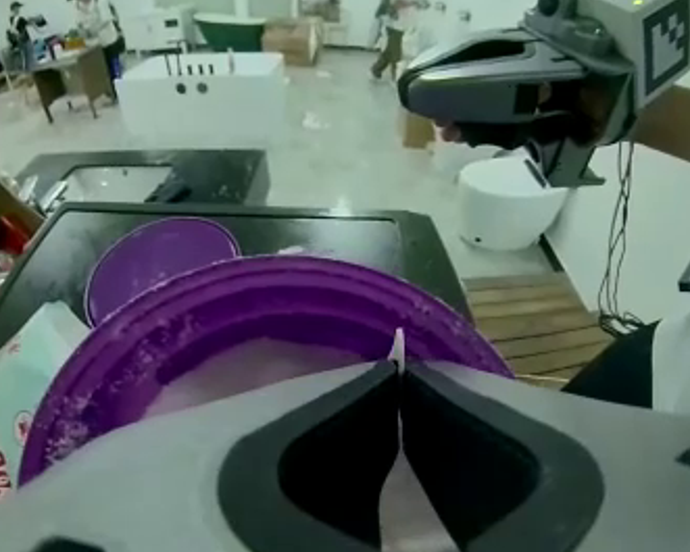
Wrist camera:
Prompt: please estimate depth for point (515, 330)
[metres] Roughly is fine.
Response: 1.39 metres

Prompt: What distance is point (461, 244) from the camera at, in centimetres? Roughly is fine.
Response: 189 centimetres

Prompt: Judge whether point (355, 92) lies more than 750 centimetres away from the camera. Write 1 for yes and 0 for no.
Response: 0

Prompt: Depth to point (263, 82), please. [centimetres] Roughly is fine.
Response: 219 centimetres

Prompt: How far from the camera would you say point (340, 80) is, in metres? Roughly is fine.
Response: 3.53 metres

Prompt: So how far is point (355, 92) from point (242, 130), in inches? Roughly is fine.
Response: 61 inches

